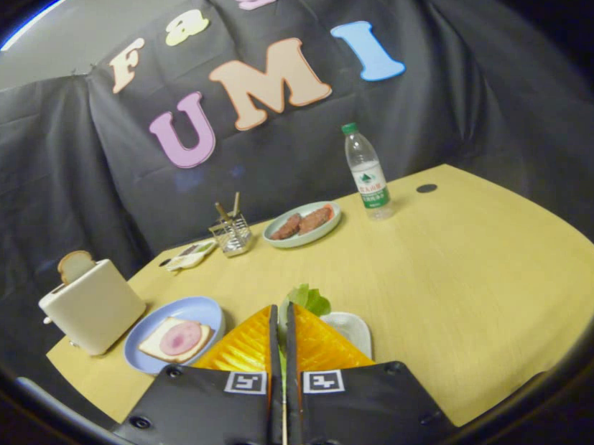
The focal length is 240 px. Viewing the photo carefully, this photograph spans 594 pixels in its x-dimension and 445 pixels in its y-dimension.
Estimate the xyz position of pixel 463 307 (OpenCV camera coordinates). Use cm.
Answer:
(19.1, 11.2, 20.1)

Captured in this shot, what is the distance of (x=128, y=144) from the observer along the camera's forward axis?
86.6 cm

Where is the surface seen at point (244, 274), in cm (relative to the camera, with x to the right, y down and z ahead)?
(-11.4, 13.1, 49.5)

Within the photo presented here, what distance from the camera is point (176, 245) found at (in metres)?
1.039

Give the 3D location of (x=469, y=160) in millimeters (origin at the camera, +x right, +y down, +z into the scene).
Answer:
(623, -249, 651)

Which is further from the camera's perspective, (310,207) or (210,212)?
(210,212)

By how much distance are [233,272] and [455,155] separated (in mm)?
821

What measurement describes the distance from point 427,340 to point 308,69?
87.7 cm

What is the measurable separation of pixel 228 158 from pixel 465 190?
0.793 metres

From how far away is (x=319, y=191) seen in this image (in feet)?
2.771

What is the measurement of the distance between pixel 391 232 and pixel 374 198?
92 millimetres

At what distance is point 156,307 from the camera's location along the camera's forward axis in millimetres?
470

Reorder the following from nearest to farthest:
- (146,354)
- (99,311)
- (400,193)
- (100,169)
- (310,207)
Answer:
(146,354)
(99,311)
(400,193)
(310,207)
(100,169)

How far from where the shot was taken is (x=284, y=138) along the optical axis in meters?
0.780

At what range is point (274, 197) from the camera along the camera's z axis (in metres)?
0.887

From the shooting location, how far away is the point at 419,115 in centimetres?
61.9

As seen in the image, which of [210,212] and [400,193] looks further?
[210,212]

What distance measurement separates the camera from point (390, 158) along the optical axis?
72.9 cm

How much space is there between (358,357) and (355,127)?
0.457 metres

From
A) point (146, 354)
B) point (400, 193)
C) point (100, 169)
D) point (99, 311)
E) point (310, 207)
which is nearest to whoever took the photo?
point (146, 354)

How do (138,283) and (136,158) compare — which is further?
(136,158)

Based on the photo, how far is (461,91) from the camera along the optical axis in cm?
53.1

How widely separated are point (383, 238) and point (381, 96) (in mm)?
578
